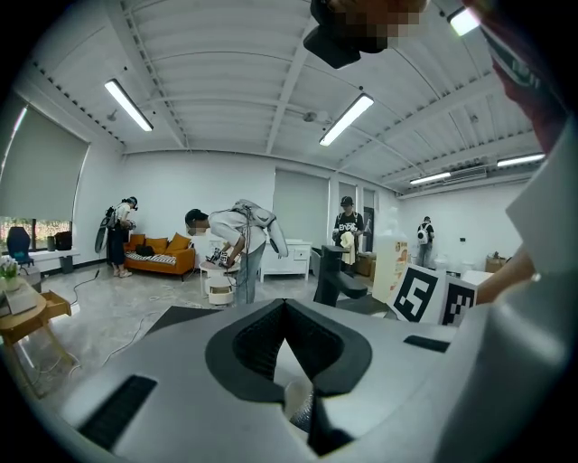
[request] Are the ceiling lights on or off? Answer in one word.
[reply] On
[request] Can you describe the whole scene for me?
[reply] This is a wide fisheye view of a bright room with white walls, a white beamed ceiling and a grey floor. Several people are standing or bending around the room among pieces of furniture. In the foreground are the black jaws of a gripper, with black-and-white square markers off to the right.
[request] Estimate depth: the spot seen at (339, 276). (in metres)
[reply] 0.25m.
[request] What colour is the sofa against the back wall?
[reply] The sofa is orange.
